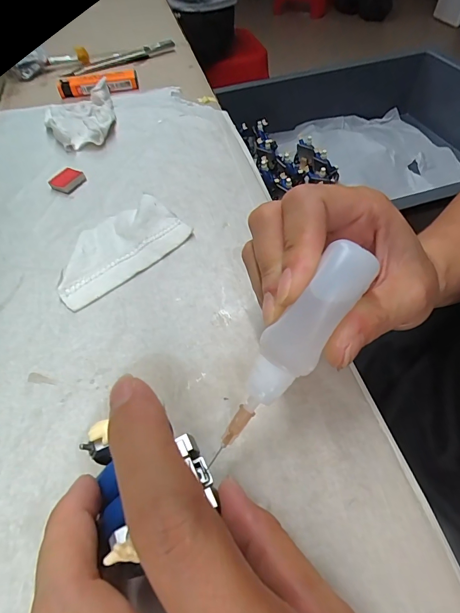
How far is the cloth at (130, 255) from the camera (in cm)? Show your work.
Opposite edges: (57, 291), (177, 216)
Real size ~ 9.0 cm
Size in the image = sqrt((177 - 57)**2 + (291 - 216)**2) = 142 px
Focal length ~ 360 px
Depth = focal length * real size / size in the image = 360 * 9.0 / 142 = 22.8 cm
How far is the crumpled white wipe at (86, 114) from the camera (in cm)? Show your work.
Opposite edges: (46, 129), (111, 94)
Real size ~ 6.7 cm
Size in the image = sqrt((111 - 46)**2 + (129 - 94)**2) = 74 px
Depth = focal length * real size / size in the image = 360 * 6.7 / 74 = 32.6 cm
